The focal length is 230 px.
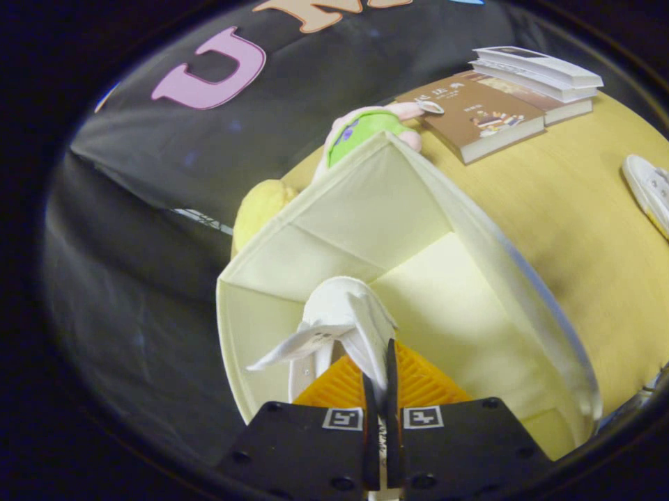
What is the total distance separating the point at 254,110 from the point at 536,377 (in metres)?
0.84

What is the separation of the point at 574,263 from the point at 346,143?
1.039ft

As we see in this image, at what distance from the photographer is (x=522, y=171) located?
8.08 inches

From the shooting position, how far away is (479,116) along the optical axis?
0.23 meters

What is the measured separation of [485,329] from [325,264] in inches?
6.76

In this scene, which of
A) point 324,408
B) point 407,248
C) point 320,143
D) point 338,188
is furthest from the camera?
point 320,143

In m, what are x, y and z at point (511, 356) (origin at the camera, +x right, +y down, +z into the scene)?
(0.159, 0.116, 0.143)

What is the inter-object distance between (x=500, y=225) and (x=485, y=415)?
23.3 cm

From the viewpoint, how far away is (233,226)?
0.90 meters

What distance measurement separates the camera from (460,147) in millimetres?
234

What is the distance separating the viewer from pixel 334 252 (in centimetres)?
20.4

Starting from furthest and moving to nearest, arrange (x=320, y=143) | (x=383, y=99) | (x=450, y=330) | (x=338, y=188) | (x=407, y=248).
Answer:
(x=320, y=143), (x=383, y=99), (x=407, y=248), (x=450, y=330), (x=338, y=188)

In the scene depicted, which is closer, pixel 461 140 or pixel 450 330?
pixel 450 330

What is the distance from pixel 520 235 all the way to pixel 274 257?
25.1cm

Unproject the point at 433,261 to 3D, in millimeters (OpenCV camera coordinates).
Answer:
(107, 13, 232)

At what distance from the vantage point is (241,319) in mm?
191

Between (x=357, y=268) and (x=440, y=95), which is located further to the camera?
(x=440, y=95)

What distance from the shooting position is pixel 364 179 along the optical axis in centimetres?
14.5

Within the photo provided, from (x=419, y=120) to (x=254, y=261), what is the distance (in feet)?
1.23

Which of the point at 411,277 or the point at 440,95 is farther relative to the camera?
the point at 440,95

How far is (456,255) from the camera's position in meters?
0.22

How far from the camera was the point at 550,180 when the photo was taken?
0.18 meters

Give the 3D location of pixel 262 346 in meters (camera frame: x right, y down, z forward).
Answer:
(-0.070, 0.098, 0.185)
